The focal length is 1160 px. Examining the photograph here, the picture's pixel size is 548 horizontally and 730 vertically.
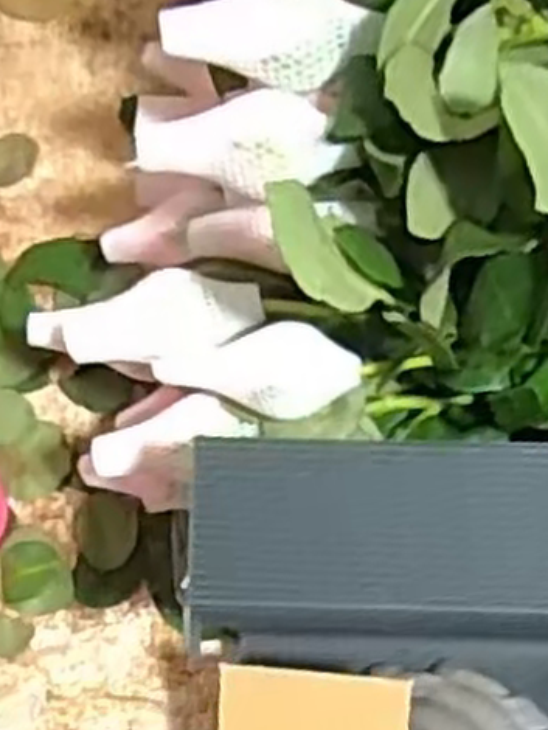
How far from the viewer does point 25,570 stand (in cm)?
57.7

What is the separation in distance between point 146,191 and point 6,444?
0.483 feet

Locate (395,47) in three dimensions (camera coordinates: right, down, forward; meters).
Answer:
(0.042, -0.106, 0.420)

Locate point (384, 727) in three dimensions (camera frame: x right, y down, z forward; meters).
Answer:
(0.045, 0.149, 0.461)

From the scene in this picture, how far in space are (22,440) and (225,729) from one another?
0.663 feet

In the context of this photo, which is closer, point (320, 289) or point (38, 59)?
point (320, 289)

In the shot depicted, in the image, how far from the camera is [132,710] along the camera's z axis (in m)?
0.554

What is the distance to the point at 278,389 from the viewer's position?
456 millimetres

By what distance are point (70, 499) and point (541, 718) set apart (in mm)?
256

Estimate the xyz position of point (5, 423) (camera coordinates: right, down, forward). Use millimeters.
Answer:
(-136, 31, 602)

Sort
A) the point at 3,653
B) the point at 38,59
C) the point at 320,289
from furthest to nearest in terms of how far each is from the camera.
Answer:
the point at 38,59, the point at 3,653, the point at 320,289

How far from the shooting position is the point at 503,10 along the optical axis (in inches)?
17.35

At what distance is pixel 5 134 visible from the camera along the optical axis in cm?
65.2

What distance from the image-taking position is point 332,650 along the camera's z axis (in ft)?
1.731

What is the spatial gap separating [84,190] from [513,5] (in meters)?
0.273

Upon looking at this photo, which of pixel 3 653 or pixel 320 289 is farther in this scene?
pixel 3 653

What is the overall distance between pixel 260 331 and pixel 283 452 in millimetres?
75

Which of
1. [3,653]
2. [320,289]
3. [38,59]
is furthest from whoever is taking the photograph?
[38,59]

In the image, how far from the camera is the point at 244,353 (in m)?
0.465

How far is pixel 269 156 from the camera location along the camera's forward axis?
0.446 m

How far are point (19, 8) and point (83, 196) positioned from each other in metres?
0.112

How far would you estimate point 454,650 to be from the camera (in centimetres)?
52.0
